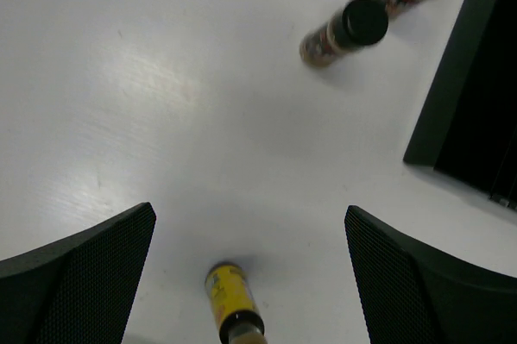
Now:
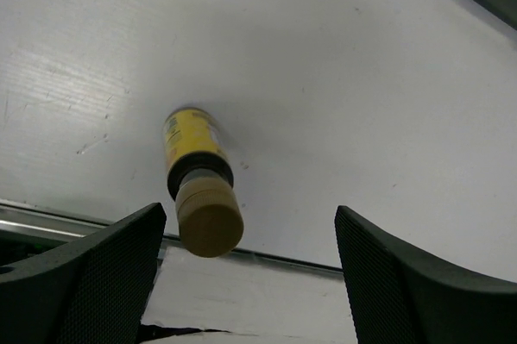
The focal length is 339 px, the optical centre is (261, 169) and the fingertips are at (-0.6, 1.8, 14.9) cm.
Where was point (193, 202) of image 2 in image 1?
out of view
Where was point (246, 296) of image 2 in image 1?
out of view
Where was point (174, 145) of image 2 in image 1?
[222, 301]
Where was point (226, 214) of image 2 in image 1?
out of view
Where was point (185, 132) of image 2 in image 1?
[228, 290]
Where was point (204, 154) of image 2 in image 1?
[244, 312]
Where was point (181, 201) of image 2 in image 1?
out of view
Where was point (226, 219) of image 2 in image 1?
out of view
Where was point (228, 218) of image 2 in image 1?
out of view
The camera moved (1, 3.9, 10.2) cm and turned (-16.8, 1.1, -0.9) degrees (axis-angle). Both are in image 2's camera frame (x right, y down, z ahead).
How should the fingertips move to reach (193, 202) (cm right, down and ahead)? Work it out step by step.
Same point in image 1: out of view, so can't triangulate
Depth ≈ 14.1 cm
Right of the camera = (x − centre x) × depth ÷ focal length = (193 − 261) × 14.1 ÷ 339 = -2.8 cm
Down from the camera = (y − centre y) × depth ÷ focal length = (202 − 169) × 14.1 ÷ 339 = 1.4 cm
Offset = (right, down, depth) − fingertips = (-2.8, 1.4, 14.1) − (-0.6, 1.8, 14.9) = (-2.2, -0.4, -0.8) cm
Is that point where the fingertips would close? maybe
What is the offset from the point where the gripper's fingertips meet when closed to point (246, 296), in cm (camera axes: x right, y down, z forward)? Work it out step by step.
Same point in image 1: out of view, so can't triangulate
Depth ≈ 34.9 cm
Right of the camera = (x − centre x) × depth ÷ focal length = (246 − 261) × 34.9 ÷ 339 = -1.5 cm
Down from the camera = (y − centre y) × depth ÷ focal length = (296 − 169) × 34.9 ÷ 339 = 13.1 cm
Offset = (right, down, depth) − fingertips = (-1.5, 13.1, 34.9) − (-0.6, 1.8, 14.9) = (-0.9, 11.3, 20.0) cm
Is that point where the fingertips would close? no
